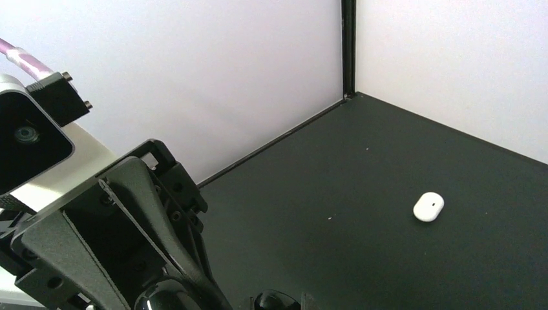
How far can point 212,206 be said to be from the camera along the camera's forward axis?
63.6cm

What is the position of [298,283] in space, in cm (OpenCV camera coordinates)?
(4.7, 21.5, 46.9)

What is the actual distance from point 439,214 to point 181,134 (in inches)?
22.68

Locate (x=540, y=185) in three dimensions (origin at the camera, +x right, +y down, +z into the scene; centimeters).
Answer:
(51.2, 5.6, 52.5)

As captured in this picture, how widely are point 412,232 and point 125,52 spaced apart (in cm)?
63.1

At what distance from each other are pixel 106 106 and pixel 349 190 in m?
0.528

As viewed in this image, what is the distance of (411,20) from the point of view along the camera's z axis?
656mm

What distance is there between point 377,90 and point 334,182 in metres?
0.391

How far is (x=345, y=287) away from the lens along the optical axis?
0.451 metres

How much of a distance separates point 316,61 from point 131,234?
0.768 meters

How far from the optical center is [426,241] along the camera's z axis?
1.587 ft

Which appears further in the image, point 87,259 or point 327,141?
point 327,141

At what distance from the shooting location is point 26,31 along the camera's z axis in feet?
1.442

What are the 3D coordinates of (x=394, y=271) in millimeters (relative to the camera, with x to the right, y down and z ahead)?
(203, 190, 456)

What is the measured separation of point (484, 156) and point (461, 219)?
19.4 centimetres

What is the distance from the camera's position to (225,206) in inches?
24.69

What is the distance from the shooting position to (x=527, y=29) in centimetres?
49.4

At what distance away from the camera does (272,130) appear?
2.766ft

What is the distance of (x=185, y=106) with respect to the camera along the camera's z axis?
2.131 ft

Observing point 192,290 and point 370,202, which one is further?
point 370,202

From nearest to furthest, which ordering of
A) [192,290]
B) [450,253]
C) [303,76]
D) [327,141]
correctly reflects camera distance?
[192,290], [450,253], [327,141], [303,76]

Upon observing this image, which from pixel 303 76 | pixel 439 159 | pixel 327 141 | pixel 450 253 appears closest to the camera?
pixel 450 253

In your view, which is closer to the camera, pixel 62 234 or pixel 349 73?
pixel 62 234
